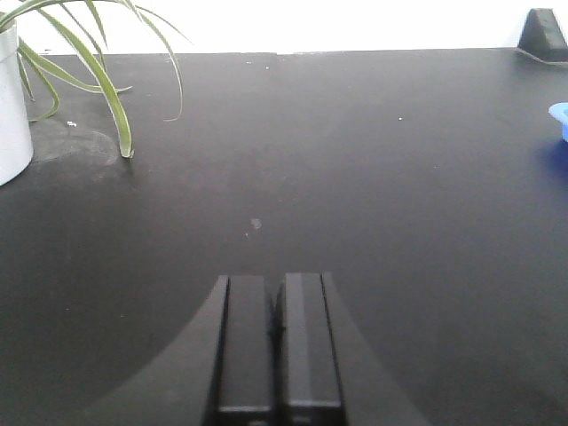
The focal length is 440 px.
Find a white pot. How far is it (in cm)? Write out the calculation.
Position in the image: (16, 150)
Edges: (16, 27), (16, 175)
Size in pixels = 175 - 27 = 148 px
Physical size: about 13.9 cm
Distance = focal length * physical size / size in pixels = 440 * 13.9 / 148 = 41.3 cm
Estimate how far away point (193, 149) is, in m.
0.49
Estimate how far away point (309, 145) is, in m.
0.50
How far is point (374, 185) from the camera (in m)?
0.43
